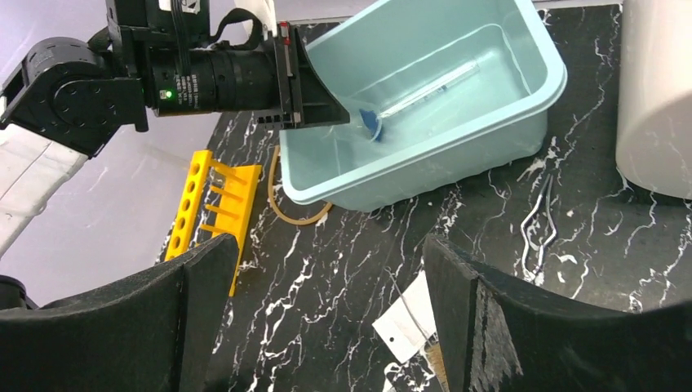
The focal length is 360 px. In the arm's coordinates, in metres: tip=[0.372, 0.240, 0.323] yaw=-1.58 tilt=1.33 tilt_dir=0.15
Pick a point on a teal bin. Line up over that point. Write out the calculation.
Teal bin: at (445, 64)
Where the gripper would land: (489, 307)
Gap right in the image ~ 0.003 m
Gap up in the image ~ 0.318 m
Image right, in the arm's axes = (cos(yaw), sin(yaw)) = (cos(-1.58), sin(-1.58)) = (-0.009, -1.000)
Image up, in the arm's axes = (-sin(yaw), cos(yaw)) = (1.000, -0.009)
Move = gap right * image right + gap up * image up = 0.003 * (-0.009, -1.000) + 0.318 * (1.000, -0.009) = (0.318, -0.006) m
New position = tip + move = (0.372, 0.240) + (0.318, -0.006) = (0.690, 0.234) m
Distance to move = sqrt(0.318**2 + (-0.006)**2) = 0.318 m
Lined up before the move (within 0.02 m)? 0.318 >= 0.02, so no
